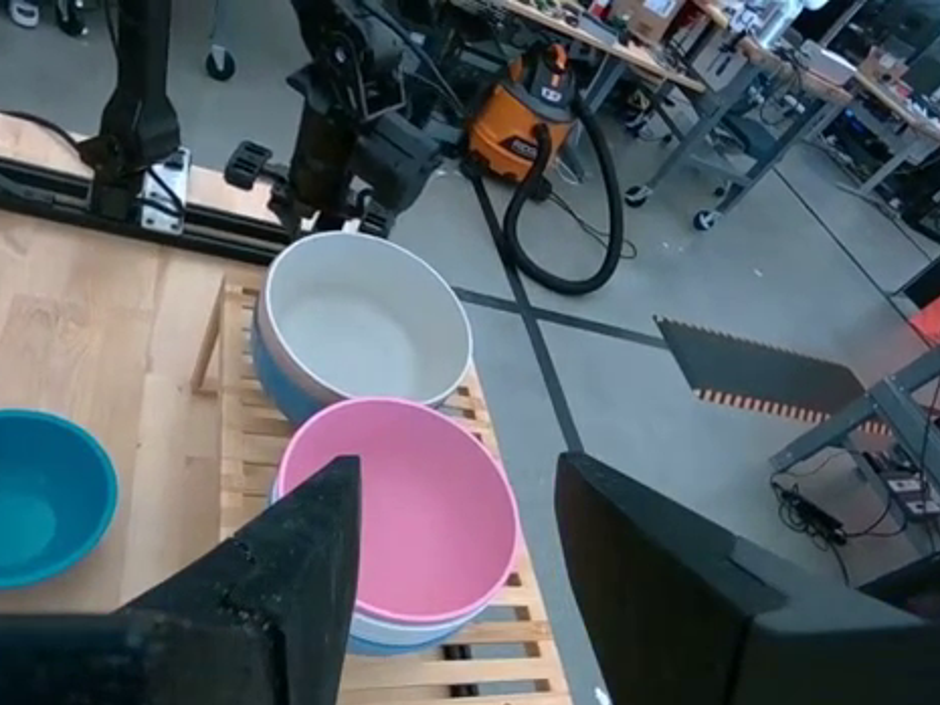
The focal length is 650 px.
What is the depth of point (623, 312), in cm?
292.6
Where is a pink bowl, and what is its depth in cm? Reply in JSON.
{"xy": [441, 522], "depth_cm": 43.1}
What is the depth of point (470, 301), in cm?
251.0
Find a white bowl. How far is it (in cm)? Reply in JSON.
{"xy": [360, 316], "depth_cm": 57.1}
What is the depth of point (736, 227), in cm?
416.4
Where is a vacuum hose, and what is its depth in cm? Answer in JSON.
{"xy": [514, 253], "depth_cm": 280.2}
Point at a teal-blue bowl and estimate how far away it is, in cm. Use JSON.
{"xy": [1, 495], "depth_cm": 55.6}
